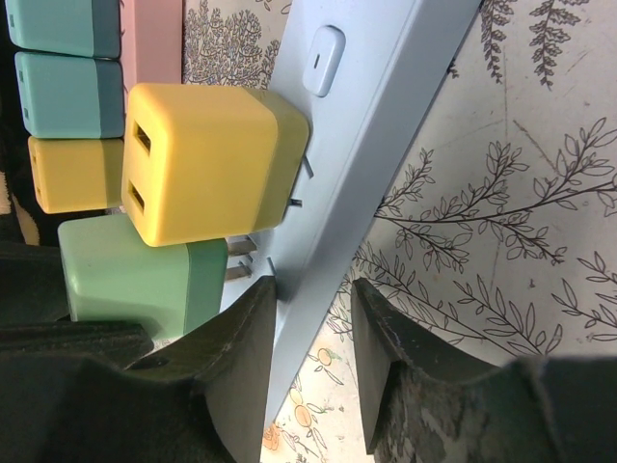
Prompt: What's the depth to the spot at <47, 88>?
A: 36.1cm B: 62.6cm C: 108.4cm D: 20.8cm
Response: D

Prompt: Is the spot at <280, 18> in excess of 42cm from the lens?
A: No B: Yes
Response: A

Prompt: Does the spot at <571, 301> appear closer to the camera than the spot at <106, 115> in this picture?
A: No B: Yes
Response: B

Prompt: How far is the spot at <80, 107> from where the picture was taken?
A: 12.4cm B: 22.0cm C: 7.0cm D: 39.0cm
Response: B

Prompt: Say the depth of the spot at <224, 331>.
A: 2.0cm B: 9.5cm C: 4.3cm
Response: B

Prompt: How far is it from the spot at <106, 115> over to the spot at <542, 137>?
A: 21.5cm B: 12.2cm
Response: A

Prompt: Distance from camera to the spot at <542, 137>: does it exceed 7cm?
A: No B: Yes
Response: B

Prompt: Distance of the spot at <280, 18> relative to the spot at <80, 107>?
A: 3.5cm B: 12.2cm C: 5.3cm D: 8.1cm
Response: B

